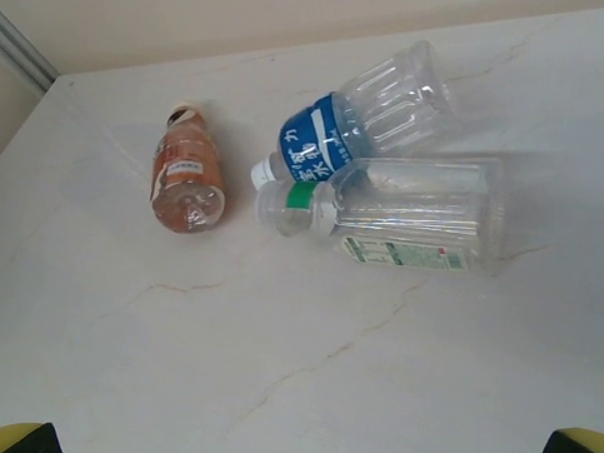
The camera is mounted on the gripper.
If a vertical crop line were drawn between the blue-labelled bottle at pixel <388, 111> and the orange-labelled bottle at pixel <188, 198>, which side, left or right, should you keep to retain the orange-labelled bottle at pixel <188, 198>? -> Left.
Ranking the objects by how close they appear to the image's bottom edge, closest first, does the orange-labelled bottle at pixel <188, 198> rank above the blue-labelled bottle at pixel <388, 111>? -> Yes.
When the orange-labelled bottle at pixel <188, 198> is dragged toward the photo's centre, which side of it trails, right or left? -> Left.
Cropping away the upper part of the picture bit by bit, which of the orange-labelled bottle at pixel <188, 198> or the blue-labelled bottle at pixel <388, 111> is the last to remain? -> The orange-labelled bottle.
